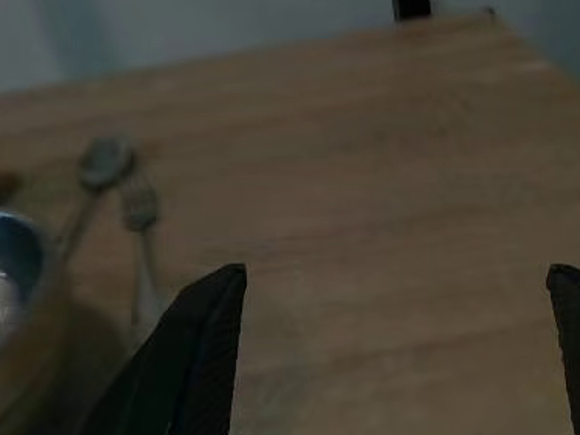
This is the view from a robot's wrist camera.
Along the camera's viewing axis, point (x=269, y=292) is 26.7 cm out.
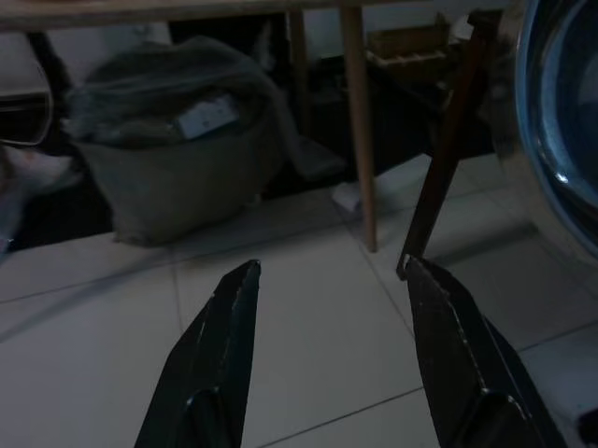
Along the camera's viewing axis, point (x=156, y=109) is 87.8 cm out.
